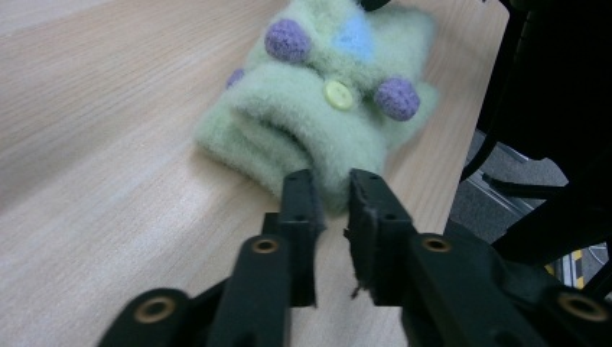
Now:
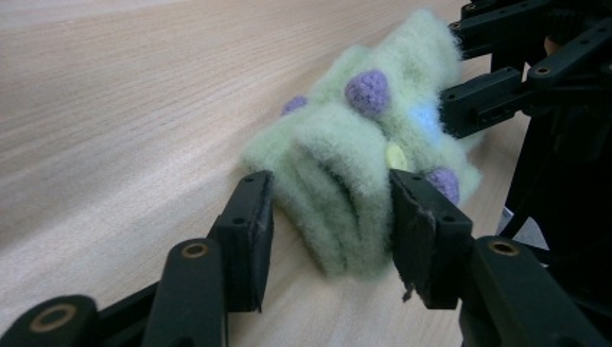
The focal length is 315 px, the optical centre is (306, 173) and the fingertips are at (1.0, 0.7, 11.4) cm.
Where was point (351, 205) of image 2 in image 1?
[304, 151]
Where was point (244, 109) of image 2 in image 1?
[188, 87]
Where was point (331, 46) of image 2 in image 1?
[271, 15]
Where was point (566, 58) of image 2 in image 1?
out of view
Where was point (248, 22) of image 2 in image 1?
[183, 7]
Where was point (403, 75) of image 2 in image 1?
[314, 15]
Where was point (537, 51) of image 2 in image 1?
out of view
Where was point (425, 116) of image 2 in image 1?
[348, 38]
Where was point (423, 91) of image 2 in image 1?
[338, 14]
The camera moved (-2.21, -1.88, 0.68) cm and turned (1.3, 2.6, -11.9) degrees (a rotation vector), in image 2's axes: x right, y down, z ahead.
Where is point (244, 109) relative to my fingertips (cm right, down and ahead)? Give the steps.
In image 1: (188, 87)
Lens distortion: small
Without the rotation = (188, 87) rotated by (-1.3, -2.6, 11.9) degrees = (192, 69)
Disparity in x = 192 - 244 = -52 px
Pixels from centre = 192 - 306 = -114 px
Depth = (focal length × move right - pixels from centre × move ahead) / disparity = (315 × (-2.21) - (-114) × 0.68) / (-52) = (-696.15 - (-77.52)) / (-52) = -618.63 / (-52) = 11.9 cm
Right of the camera = (x - centre x) × depth / focal length = (244 - 306) × 11.9 / 315 = -2.3 cm
Down from the camera = (y - centre y) × depth / focal length = (109 - 173) × 11.9 / 315 = -2.4 cm
From the fingertips = (right, down, depth) - fingertips = (-2.3, -2.4, 11.9) - (1.0, 0.7, 11.4) = (-3.3, -3.1, 0.5) cm
Between the fingers? no
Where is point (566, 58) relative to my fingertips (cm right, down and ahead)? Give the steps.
In image 1: out of view, so can't triangulate
Estimated depth ≈ 13.3 cm
Right of the camera = (x - centre x) × depth / focal length = (566 - 306) × 13.3 / 315 = 11.0 cm
Down from the camera = (y - centre y) × depth / focal length = (58 - 173) × 13.3 / 315 = -4.9 cm
From the fingertips = (right, down, depth) - fingertips = (11.0, -4.9, 13.3) - (1.0, 0.7, 11.4) = (10.0, -5.6, 1.9) cm
Between the fingers? no
